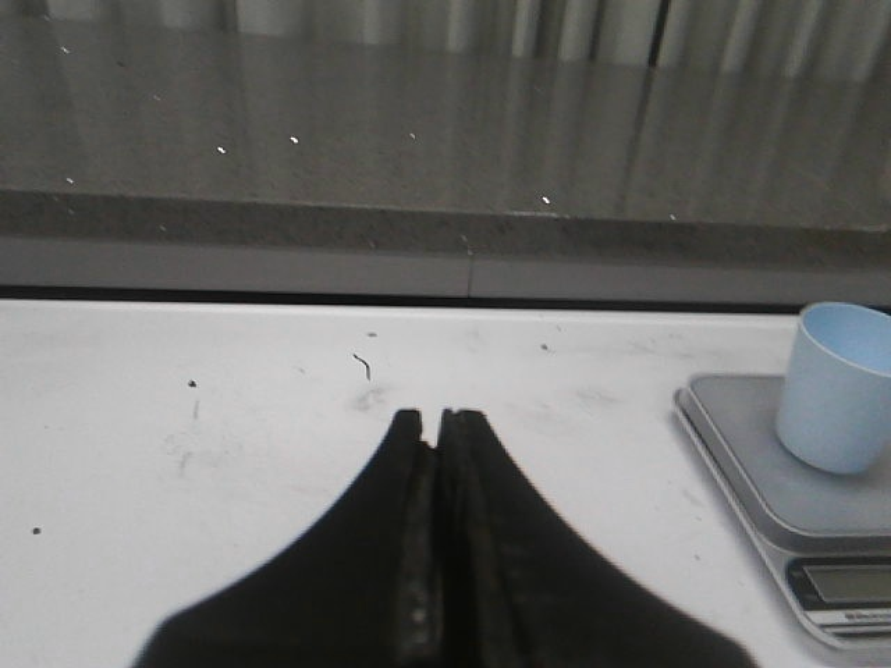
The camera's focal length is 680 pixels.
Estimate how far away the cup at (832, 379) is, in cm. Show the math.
True size: about 10.4 cm
Opposite edges: (832, 302), (832, 473)
Apparent size = 473 - 302 = 171 px
Distance = focal length * true size / apparent size = 680 * 10.4 / 171 = 41.4 cm
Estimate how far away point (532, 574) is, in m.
0.071
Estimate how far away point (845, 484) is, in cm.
41.4
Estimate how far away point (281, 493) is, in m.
0.415
